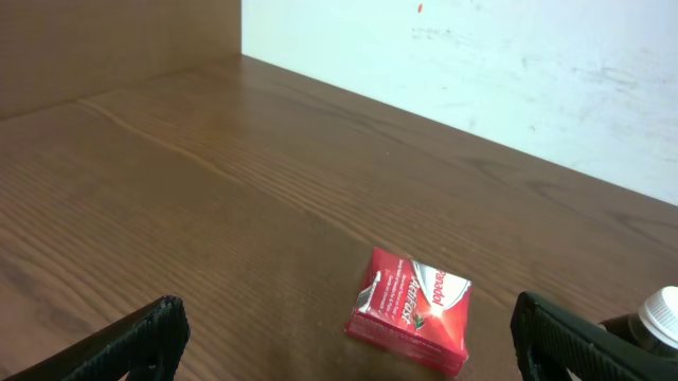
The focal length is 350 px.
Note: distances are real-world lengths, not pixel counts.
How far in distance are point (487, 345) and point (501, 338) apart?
1.6 cm

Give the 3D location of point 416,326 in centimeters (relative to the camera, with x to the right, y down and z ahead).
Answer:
(5.3, 9.5, 24.1)

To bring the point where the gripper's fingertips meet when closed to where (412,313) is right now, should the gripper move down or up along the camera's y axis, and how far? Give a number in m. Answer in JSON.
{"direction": "down", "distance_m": 0.055}

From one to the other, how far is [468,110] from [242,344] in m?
0.490

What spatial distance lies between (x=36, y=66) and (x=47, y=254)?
0.961ft

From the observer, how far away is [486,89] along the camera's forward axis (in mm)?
537

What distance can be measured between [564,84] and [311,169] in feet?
1.252

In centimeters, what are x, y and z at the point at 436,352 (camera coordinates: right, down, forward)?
(6.6, 11.3, 23.9)

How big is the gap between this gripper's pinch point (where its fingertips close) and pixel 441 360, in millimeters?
184

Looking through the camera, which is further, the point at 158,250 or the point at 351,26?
the point at 351,26

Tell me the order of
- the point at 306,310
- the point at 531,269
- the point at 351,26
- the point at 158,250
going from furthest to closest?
the point at 351,26 > the point at 531,269 > the point at 158,250 > the point at 306,310

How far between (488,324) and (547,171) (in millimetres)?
331

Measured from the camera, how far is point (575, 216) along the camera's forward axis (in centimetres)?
44.0

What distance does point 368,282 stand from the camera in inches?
10.50

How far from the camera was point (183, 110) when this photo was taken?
0.497 meters

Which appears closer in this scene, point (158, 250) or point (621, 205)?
point (158, 250)

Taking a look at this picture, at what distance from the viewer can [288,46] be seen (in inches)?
25.93

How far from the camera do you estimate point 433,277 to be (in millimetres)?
276

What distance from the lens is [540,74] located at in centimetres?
49.5

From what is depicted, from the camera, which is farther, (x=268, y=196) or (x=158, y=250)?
(x=268, y=196)

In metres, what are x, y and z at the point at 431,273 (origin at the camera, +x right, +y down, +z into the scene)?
(0.072, 0.067, 0.278)

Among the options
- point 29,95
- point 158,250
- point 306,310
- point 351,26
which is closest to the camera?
point 306,310

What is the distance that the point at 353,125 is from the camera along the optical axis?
54.3 centimetres

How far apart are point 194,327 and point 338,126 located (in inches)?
14.23

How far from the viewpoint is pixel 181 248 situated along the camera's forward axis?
0.996 ft

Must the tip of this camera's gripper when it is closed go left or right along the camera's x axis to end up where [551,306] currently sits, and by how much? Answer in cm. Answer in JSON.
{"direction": "right", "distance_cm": 5.1}

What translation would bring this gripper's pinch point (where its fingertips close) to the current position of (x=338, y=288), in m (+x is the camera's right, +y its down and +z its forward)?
(-0.002, 0.050, 0.200)
